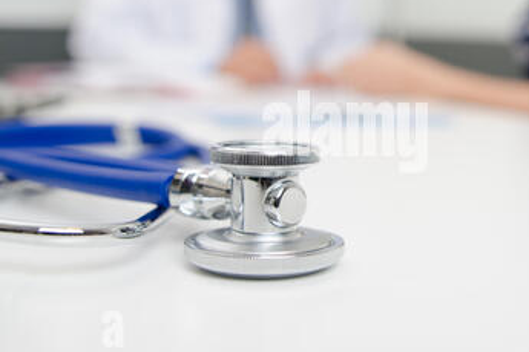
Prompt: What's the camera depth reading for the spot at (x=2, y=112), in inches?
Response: 18.6 in

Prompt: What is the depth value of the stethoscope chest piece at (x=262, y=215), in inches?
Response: 12.6 in

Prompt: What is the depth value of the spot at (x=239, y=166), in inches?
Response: 12.5 in

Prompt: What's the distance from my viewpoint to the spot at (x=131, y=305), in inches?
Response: 12.1 in

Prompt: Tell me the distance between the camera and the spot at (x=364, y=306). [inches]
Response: 12.2 in

